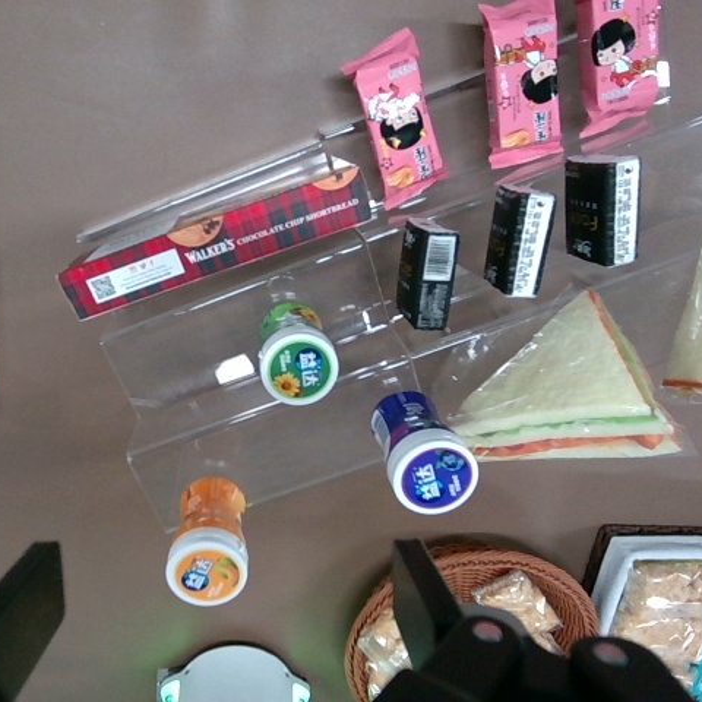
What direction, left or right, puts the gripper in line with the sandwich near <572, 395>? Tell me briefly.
The sandwich near <572, 395> lies to the gripper's right.
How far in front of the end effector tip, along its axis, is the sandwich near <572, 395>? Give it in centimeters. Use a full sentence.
To be level with the sandwich near <572, 395>, the gripper must still advance 19.6 centimetres.
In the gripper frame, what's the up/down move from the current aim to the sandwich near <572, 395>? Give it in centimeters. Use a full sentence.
In the gripper's frame, the sandwich near <572, 395> sits relative to its pointing line, up or down, at 0.1 centimetres up.
